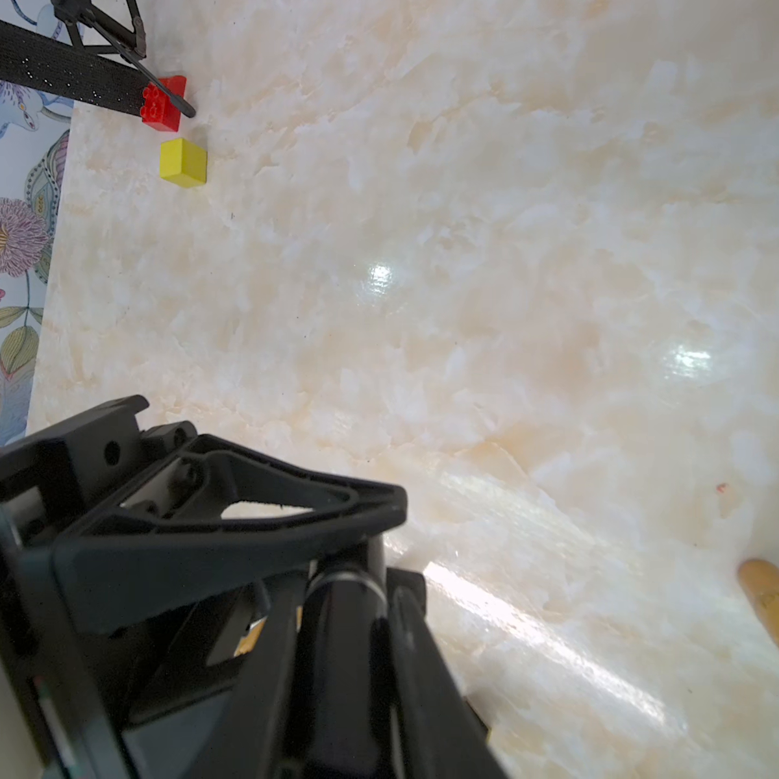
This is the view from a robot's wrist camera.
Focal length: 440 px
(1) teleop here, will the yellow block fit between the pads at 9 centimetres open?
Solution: yep
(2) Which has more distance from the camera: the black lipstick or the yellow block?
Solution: yellow block
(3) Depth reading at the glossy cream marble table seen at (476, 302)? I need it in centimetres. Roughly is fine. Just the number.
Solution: 28
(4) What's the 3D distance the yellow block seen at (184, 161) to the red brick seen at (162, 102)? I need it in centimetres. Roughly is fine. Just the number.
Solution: 7
